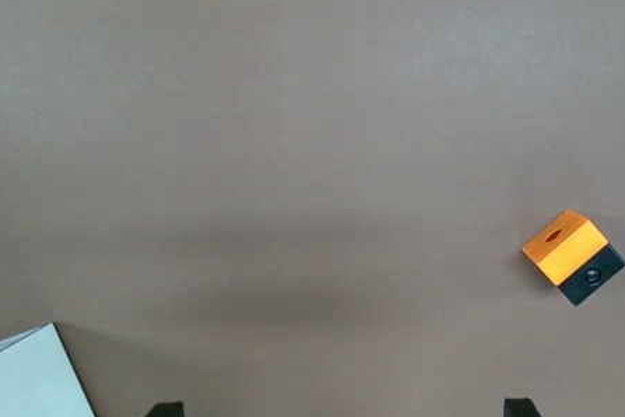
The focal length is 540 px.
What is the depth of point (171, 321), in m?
0.670
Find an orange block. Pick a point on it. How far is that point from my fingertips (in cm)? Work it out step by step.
Where the fingertips would meet: at (345, 407), depth ~ 16.4 cm
Orange block: at (568, 239), depth ~ 56.8 cm
Ahead = object depth - fingertip depth = 56.8 - 16.4 = 40.4 cm
Right of the fingertips ~ 20.8 cm
Down from the fingertips ~ -2.9 cm
Total distance = sqrt(ahead**2 + right**2 + down**2) = sqrt(40.4**2 + 20.8**2 + (-2.9)**2) = 45.5 cm
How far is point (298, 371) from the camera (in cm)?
67.7
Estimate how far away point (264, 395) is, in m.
0.683
